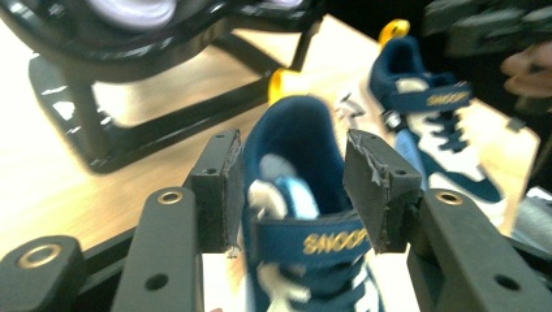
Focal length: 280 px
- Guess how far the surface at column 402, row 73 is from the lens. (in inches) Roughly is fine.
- ~12 in
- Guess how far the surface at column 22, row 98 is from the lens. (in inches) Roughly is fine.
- ~10 in
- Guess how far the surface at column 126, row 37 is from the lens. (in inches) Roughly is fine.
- ~7 in
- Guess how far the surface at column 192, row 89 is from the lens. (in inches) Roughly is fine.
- ~13 in
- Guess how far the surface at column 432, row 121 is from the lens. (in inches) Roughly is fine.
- ~10 in
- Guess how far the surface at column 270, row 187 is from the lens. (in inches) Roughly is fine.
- ~6 in
